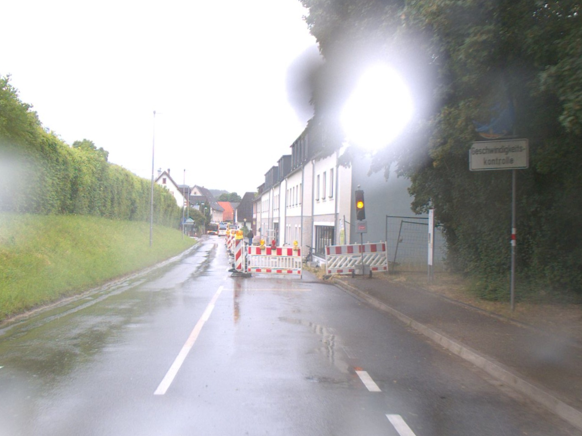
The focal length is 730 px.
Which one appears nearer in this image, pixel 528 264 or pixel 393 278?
pixel 528 264

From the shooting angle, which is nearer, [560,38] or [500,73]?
[560,38]

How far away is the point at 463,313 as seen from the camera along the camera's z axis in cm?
1302

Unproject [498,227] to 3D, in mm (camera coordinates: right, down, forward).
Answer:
(4490, 187, 16137)

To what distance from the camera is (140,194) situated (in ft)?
206

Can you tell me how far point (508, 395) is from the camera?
7.08 meters

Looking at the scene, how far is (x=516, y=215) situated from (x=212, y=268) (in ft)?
44.1

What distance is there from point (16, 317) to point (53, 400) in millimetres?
7192

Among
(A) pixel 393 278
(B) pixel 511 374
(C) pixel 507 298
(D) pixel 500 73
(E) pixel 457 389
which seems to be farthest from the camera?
(A) pixel 393 278

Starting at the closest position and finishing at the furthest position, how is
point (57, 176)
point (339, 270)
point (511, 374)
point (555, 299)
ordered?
1. point (511, 374)
2. point (555, 299)
3. point (339, 270)
4. point (57, 176)

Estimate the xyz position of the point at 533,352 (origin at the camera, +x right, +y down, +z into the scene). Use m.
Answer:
(2.89, 1.53, 8.91)

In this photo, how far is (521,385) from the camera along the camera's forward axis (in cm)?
748

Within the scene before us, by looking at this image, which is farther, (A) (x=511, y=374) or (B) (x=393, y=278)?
(B) (x=393, y=278)

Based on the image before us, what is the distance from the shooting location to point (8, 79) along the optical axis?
2461cm

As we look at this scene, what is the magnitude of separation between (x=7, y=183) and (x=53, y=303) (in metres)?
9.55

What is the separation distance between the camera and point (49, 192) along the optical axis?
3065 centimetres

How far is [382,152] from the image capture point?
80.1 ft

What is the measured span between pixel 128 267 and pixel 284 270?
6.06 m

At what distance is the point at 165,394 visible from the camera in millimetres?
6876

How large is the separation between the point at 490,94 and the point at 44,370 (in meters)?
7.77

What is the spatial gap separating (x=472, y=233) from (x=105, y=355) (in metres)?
10.8

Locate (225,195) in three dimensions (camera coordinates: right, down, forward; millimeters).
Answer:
(-2442, -789, 26911)

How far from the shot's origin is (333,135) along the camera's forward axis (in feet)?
80.7
